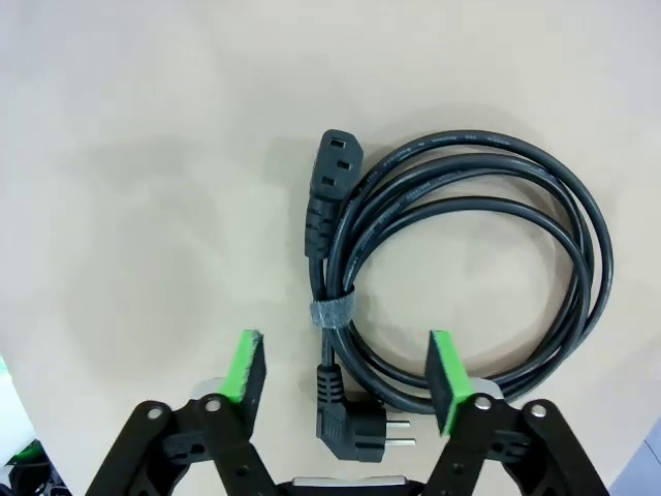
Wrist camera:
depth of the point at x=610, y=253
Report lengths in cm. 14.4 centimetres from the camera.
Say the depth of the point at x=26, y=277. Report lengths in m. The point at x=26, y=277 sits about 0.212 metres away.
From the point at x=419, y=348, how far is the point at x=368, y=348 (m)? Best guess: 0.029 metres.
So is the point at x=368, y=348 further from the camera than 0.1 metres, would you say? Yes
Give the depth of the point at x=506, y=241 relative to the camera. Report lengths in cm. Roughly 16.8 centimetres from the viewpoint.
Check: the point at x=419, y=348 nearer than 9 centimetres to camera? No
